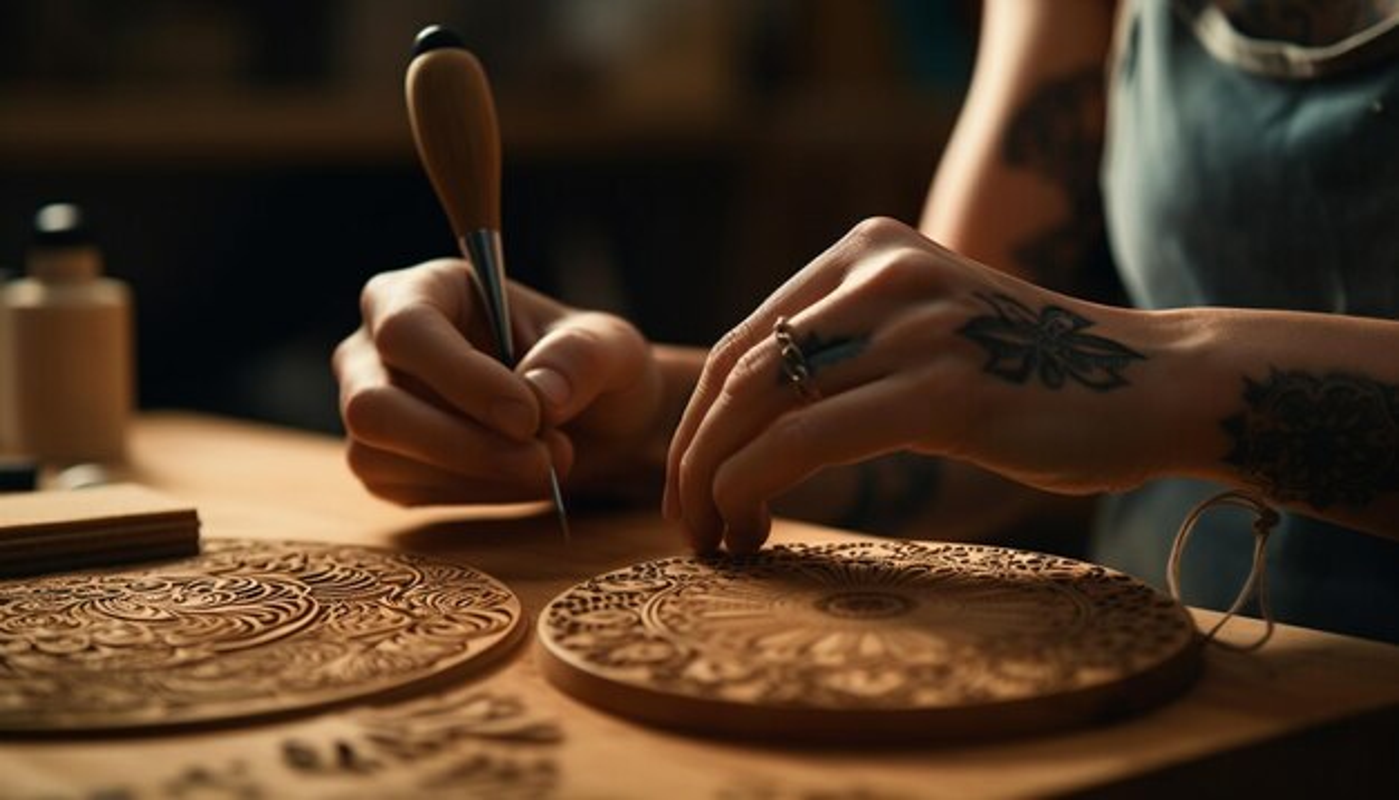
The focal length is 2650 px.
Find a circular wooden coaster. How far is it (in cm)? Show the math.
Pixel: (870, 644)
Edges: (539, 635), (1196, 644)
Apparent size = sqrt((1196 - 539)**2 + (644 - 635)**2) = 657 px
Actual size ~ 16.5 cm
Distance from the camera = focal length * actual size / apparent size = 2650 * 16.5 / 657 = 66.6 cm
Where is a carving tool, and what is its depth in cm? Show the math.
Pixel: (468, 173)
Edges: (432, 25), (566, 539)
Apparent size = sqrt((566 - 432)**2 + (539 - 25)**2) = 531 px
Actual size ~ 16.6 cm
Distance from the camera = focal length * actual size / apparent size = 2650 * 16.6 / 531 = 82.8 cm
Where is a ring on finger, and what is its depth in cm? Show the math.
Pixel: (794, 363)
Edges: (778, 318), (810, 401)
Apparent size = sqrt((810 - 778)**2 + (401 - 318)**2) = 89 px
Actual size ~ 2.5 cm
Distance from the camera = focal length * actual size / apparent size = 2650 * 2.5 / 89 = 74.4 cm
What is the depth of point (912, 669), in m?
0.642
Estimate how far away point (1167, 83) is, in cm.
100.6
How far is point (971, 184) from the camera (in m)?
1.108
